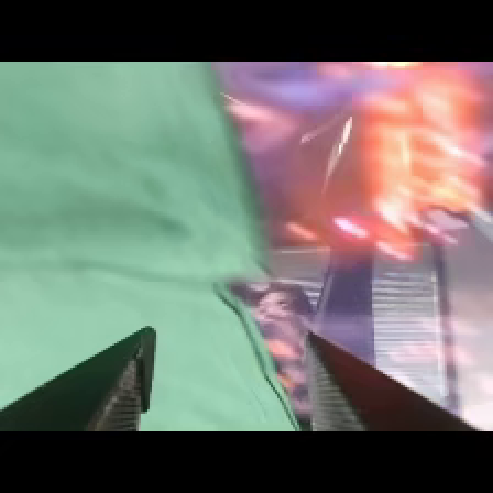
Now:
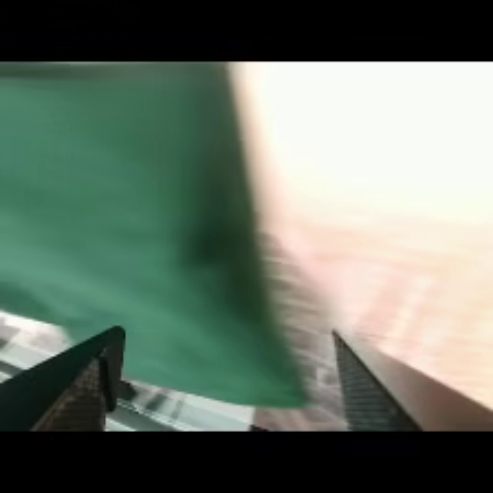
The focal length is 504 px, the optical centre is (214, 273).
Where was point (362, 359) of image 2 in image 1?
on the gripper
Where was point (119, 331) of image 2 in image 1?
on the gripper
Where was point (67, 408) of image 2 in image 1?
on the gripper
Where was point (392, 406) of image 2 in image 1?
on the gripper
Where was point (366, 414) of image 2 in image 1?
on the gripper
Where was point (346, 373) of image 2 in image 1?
on the gripper
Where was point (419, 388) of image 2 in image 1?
on the gripper
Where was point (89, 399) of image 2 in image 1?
on the gripper
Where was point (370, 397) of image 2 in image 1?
on the gripper
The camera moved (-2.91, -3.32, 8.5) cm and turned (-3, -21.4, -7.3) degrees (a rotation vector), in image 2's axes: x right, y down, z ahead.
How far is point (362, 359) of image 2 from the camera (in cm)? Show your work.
In image 1: it moves with the camera, so can't triangulate
Depth ≈ 14.1 cm
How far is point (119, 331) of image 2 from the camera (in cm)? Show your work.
In image 1: it moves with the camera, so can't triangulate
Depth ≈ 16.3 cm
